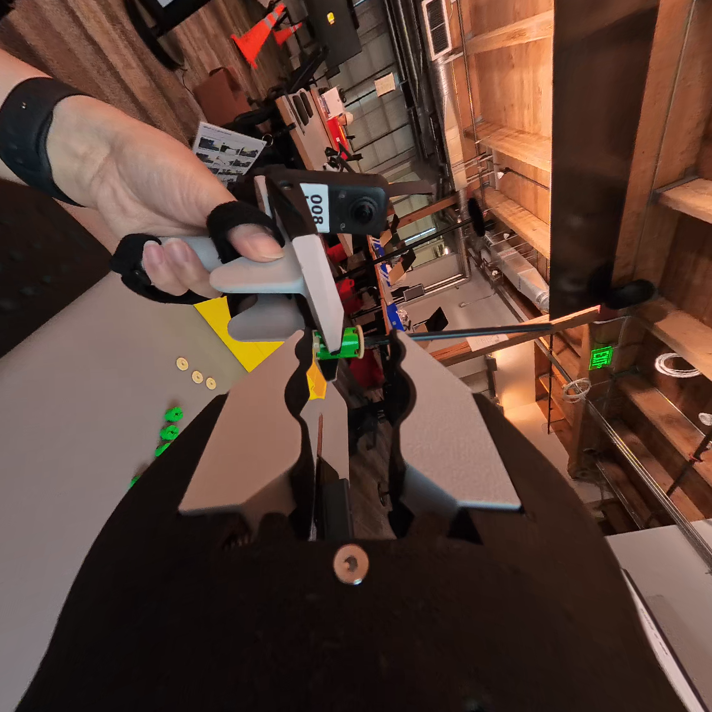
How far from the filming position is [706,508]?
11.817ft

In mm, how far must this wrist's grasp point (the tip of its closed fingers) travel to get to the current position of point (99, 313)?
320

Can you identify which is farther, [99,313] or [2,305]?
[99,313]

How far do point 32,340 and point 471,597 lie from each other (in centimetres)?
36.7

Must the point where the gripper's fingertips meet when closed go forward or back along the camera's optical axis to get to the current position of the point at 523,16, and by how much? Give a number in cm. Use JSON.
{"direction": "forward", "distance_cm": 361.0}

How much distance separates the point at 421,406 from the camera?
8.8 cm

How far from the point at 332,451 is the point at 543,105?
17.901 feet

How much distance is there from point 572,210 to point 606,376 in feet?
8.81

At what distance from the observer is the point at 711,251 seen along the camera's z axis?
254.0 cm

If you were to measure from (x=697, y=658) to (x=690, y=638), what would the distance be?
0.14 meters

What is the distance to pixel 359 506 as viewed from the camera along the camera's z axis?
2.66 metres

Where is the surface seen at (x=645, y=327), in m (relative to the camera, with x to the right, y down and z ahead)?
(3.099, -0.307, 3.195)

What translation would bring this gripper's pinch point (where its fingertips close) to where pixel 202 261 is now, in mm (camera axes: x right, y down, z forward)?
(-95, -46, 34)

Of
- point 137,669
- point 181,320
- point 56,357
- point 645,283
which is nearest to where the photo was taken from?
point 137,669

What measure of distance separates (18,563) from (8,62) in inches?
12.11

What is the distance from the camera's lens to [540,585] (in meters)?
0.05

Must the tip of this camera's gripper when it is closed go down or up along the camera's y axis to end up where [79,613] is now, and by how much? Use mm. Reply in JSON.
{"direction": "down", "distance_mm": 54}

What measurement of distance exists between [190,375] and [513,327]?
0.40m

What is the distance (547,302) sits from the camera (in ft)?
13.52

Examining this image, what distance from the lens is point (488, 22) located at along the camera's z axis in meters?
4.51

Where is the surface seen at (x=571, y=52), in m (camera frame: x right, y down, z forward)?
(1.392, -1.957, 1.928)

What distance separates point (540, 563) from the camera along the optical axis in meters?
0.05

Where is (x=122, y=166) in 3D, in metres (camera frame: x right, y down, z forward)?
(-0.129, -0.105, 0.165)

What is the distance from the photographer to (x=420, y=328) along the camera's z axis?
2911mm

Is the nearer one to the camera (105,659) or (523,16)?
(105,659)

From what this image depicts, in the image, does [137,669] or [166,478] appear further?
[166,478]

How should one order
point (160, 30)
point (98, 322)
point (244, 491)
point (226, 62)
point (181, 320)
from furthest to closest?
point (226, 62) > point (160, 30) > point (181, 320) > point (98, 322) > point (244, 491)
